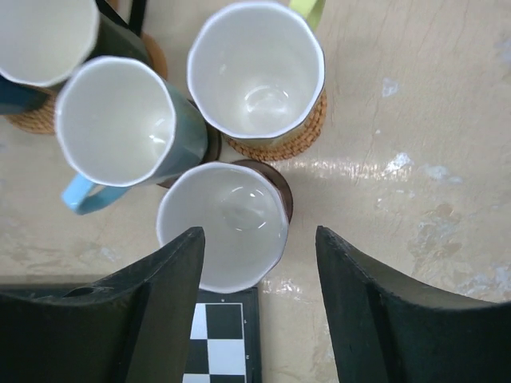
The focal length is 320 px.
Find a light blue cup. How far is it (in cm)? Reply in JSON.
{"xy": [128, 131], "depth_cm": 25.3}
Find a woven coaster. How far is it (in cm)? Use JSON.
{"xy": [297, 145], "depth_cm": 30.0}
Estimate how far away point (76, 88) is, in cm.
20.3
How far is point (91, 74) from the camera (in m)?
0.202
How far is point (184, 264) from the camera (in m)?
0.112
